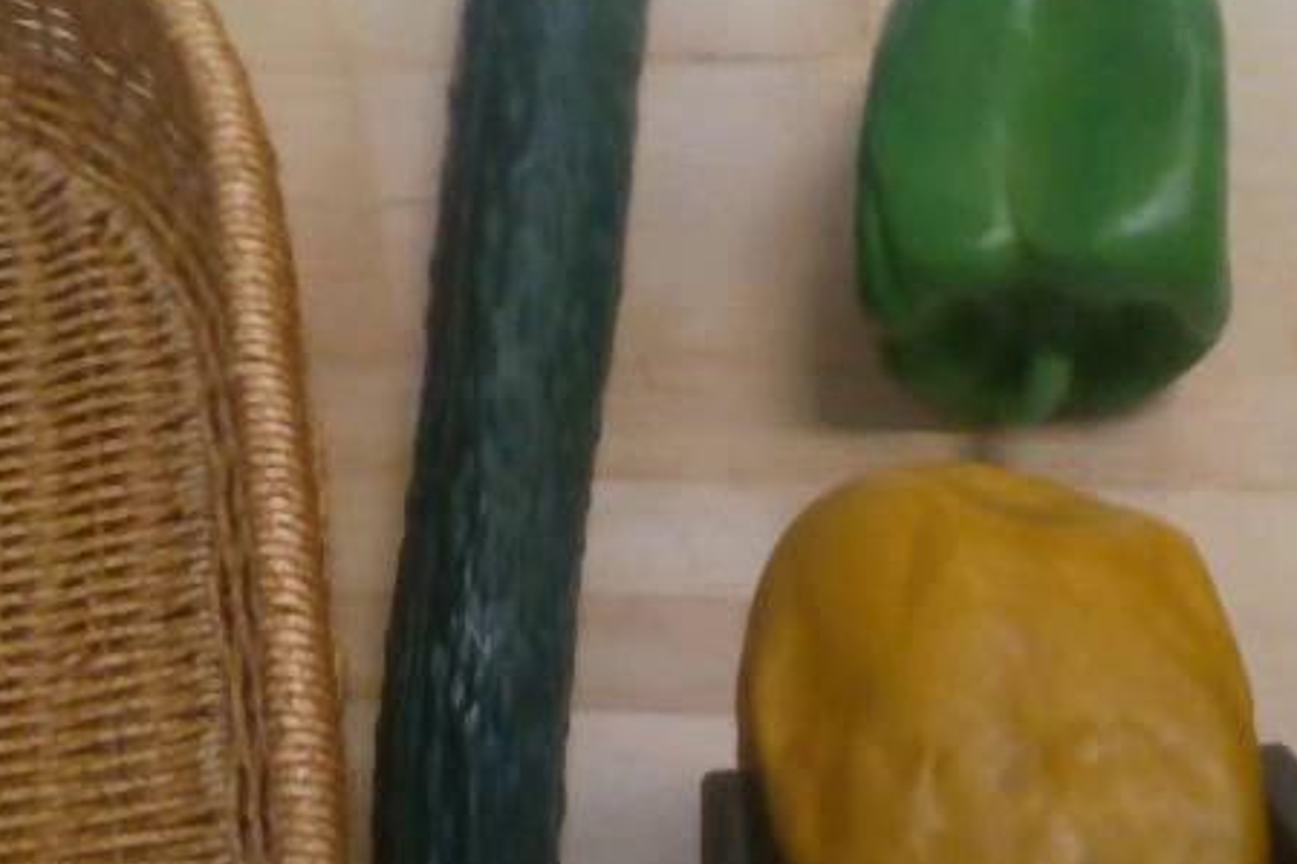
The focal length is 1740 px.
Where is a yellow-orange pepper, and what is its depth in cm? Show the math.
Location: (1000, 746)
Opposite edges: (769, 803), (1257, 785)
Apparent size = sqrt((1257 - 769)**2 + (803 - 785)**2) = 488 px
Physical size ~ 4.5 cm
Distance = focal length * physical size / apparent size = 1740 * 4.5 / 488 = 16.0 cm
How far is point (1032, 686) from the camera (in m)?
0.162
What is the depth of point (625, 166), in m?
0.358
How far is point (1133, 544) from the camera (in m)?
0.180
